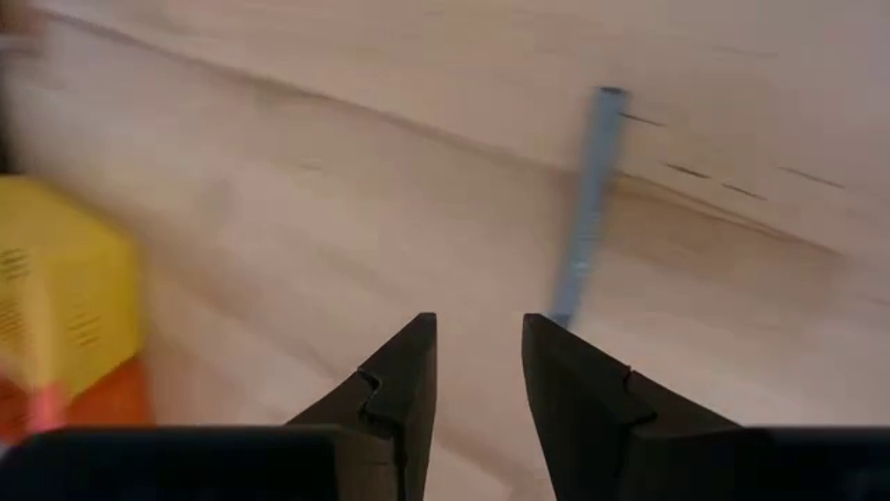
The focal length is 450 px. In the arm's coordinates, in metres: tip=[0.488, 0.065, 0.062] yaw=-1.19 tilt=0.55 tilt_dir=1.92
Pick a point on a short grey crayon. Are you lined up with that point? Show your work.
Short grey crayon: at (584, 209)
Going straight down, the gripper lands at: (560, 259)
Error right in the picture ≈ 0.007 m
Error up in the picture ≈ 0.019 m
Picture right, in the arm's axes = (cos(yaw), sin(yaw)) = (cos(-1.19), sin(-1.19)) = (0.372, -0.928)
Picture up, in the arm's axes = (-sin(yaw), cos(yaw)) = (0.928, 0.372)
Move = error right × picture right + error up × picture up = 0.007 × (0.372, -0.928) + 0.019 × (0.928, 0.372) = (0.020, 0.001) m
New position = tip + move = (0.488, 0.065) + (0.020, 0.001) = (0.508, 0.066) m
Distance to move = √(0.020² + 0.001²) = 0.02002 m
Lined up (within 0.02 m)? 0.02002 ≥ 0.02, so no
